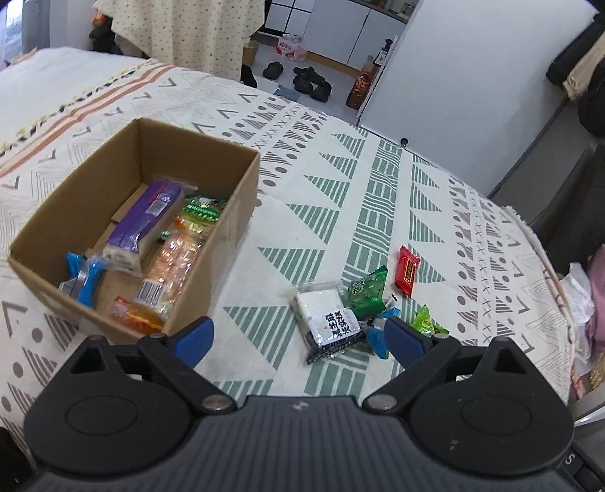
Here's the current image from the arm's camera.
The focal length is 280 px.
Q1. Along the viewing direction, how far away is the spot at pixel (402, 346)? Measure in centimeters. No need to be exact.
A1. 11

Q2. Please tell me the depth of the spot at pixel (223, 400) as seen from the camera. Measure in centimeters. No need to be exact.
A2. 6

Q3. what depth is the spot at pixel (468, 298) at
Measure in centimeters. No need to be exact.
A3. 37

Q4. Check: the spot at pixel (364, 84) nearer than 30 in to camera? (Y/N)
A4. N

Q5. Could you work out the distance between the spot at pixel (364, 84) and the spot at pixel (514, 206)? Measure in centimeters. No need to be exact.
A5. 119

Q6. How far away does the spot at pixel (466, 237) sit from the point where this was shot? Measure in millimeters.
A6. 456

